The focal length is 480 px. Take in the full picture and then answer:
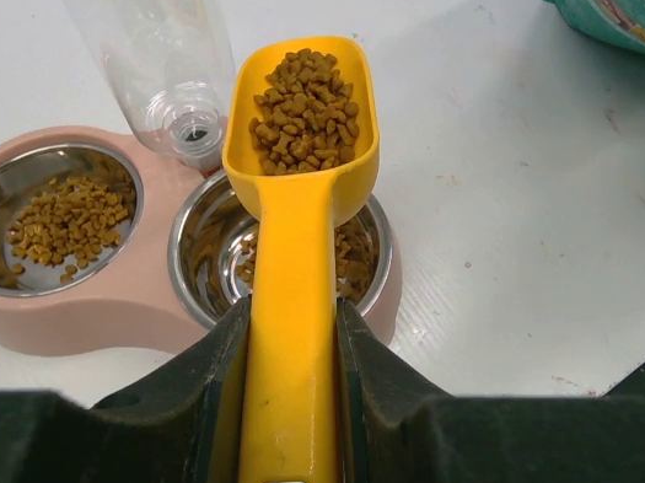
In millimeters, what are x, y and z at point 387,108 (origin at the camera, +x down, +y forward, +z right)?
(-113, 413, 56)

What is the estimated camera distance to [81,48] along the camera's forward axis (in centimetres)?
44.0

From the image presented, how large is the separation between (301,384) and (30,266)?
28.5 cm

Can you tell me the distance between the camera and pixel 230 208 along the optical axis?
0.32m

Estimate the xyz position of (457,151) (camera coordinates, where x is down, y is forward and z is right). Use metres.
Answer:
(-0.073, 0.393, 0.110)

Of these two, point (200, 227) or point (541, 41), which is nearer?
point (200, 227)

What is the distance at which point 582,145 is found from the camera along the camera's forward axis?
398mm

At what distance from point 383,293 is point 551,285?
0.455ft

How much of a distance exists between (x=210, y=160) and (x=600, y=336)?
28.5 cm

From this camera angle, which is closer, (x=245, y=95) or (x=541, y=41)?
(x=245, y=95)

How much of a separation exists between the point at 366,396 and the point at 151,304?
221 millimetres

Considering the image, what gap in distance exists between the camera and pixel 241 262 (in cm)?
32.3

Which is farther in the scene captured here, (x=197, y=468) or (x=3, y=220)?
(x=3, y=220)

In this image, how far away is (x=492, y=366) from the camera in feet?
1.02

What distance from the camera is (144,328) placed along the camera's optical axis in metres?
0.29

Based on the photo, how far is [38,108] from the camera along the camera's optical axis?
1.330 ft

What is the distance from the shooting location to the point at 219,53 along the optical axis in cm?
25.7

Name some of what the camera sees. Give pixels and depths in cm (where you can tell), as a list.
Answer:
- clear upturned water bottle (150, 36)
- pink double feeder (84, 320): 28.4 cm
- yellow scoop (293, 246): 14.1 cm
